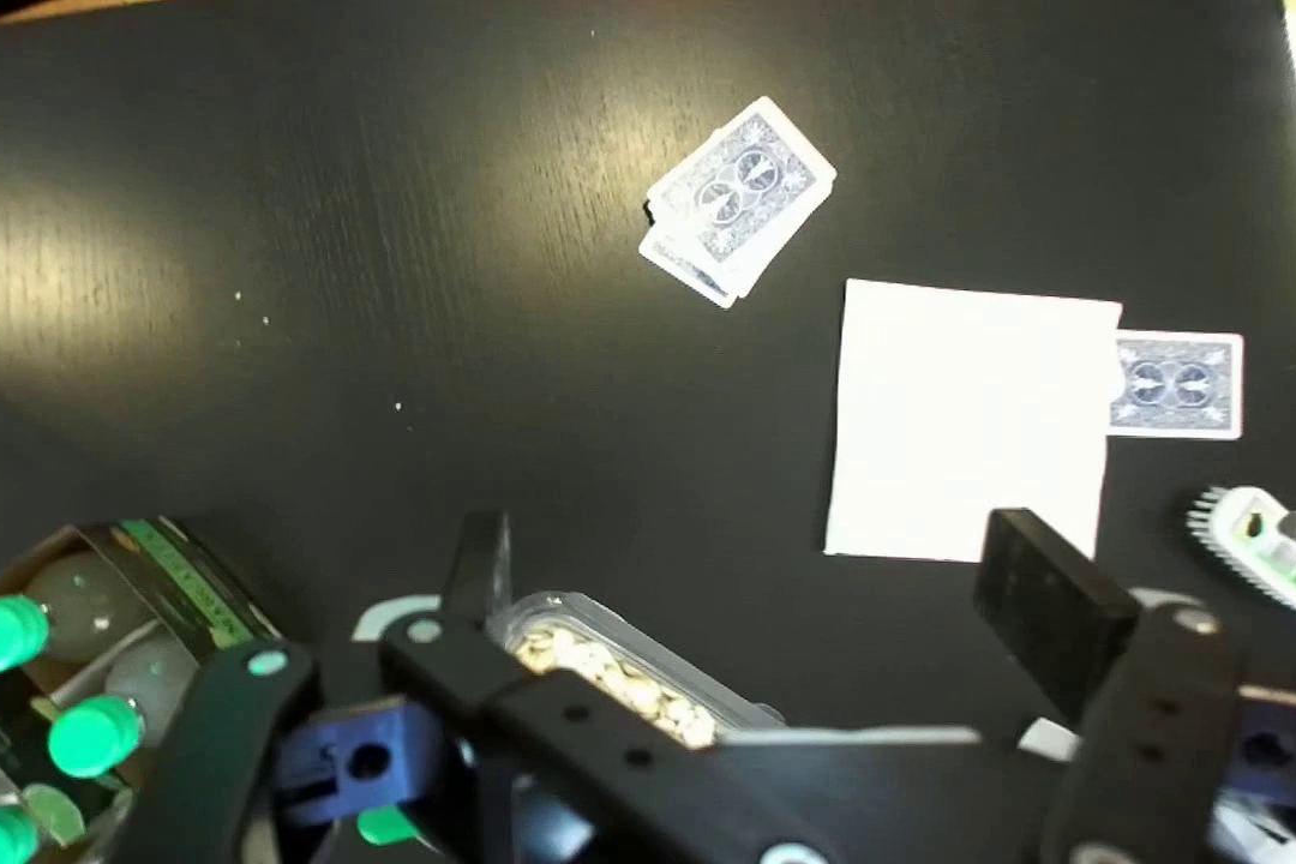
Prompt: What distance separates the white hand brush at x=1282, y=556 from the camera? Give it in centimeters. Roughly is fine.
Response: 50 centimeters

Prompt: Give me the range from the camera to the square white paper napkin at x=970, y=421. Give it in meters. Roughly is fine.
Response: 0.52 meters

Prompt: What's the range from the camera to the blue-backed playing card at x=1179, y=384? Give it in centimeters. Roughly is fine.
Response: 53 centimeters

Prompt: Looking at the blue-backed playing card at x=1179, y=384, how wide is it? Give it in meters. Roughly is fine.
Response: 0.08 meters

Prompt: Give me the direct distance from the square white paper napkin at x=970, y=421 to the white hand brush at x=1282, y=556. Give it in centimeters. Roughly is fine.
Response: 19 centimeters

